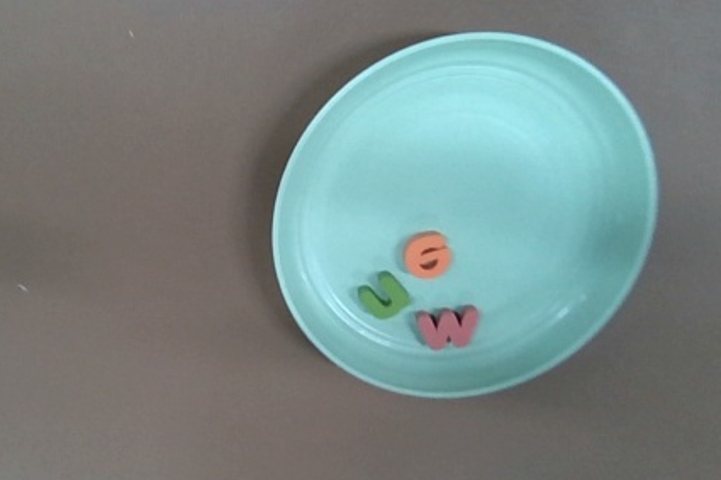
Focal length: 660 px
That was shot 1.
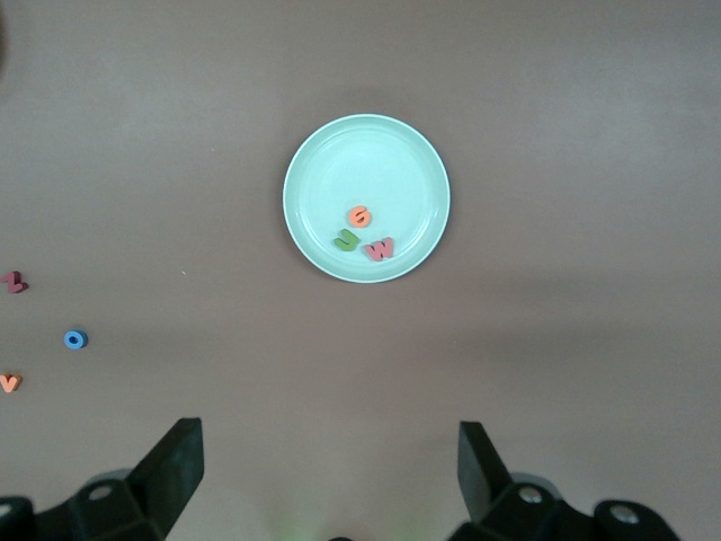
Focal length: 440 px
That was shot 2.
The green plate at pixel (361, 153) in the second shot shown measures 8 inches across.
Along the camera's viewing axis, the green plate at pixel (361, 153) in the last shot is 21 inches out.
